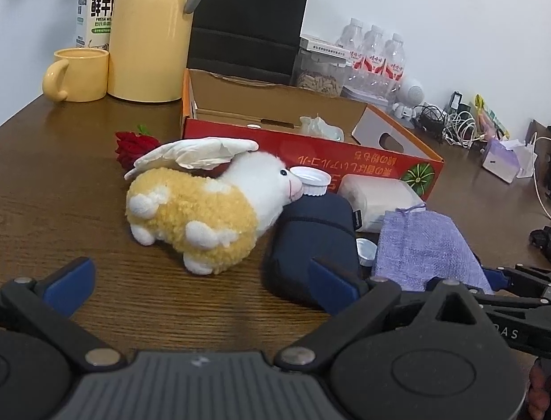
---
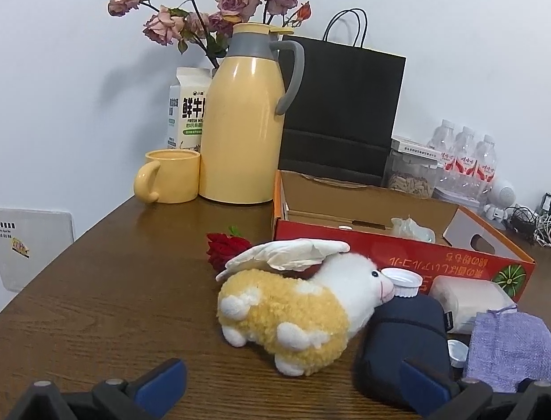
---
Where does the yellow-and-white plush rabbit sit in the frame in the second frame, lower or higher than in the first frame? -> lower
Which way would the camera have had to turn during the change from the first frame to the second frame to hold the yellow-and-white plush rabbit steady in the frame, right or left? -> right
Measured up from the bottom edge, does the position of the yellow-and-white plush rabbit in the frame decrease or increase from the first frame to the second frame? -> decrease
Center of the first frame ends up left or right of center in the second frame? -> right
